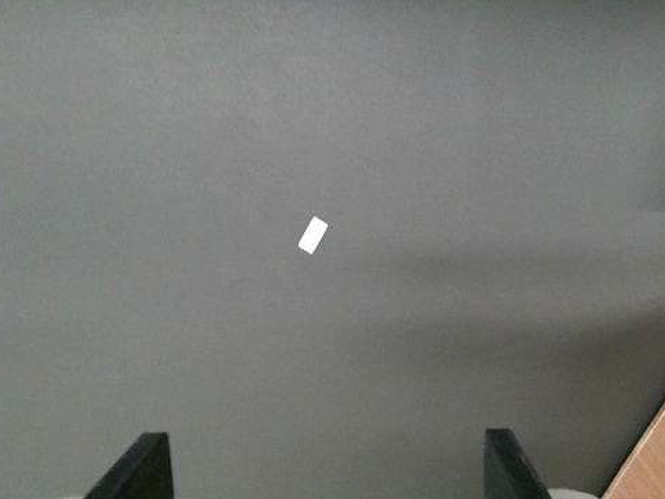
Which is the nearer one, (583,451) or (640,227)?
(640,227)

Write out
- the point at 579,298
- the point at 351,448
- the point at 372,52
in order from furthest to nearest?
1. the point at 351,448
2. the point at 579,298
3. the point at 372,52

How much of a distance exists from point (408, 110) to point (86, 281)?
0.384 metres

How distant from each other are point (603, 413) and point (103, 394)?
579 mm

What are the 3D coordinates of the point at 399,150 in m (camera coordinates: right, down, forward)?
(0.068, -0.099, 0.543)

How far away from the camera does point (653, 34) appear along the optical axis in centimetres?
50.1

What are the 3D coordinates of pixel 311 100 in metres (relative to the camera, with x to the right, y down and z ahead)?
(-0.020, -0.146, 0.535)

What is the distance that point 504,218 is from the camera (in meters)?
0.554

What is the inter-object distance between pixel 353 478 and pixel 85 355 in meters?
0.341

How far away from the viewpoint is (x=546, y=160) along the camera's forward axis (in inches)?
21.10

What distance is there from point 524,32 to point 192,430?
0.556 m

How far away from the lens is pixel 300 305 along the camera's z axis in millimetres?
587

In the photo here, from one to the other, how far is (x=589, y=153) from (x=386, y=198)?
21.0 cm

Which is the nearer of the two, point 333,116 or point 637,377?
point 333,116

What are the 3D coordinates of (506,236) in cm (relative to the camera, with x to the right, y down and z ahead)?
(18.3, -1.3, 55.8)

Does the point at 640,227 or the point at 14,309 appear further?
the point at 14,309

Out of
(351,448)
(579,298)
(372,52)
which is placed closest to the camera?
(372,52)

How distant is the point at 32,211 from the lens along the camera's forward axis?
1.883 feet

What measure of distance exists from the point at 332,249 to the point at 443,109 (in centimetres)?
18.2

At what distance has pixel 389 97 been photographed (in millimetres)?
531

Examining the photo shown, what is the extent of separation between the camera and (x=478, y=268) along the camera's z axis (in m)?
0.568

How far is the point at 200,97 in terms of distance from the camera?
21.23 inches

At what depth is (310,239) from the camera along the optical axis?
569 mm
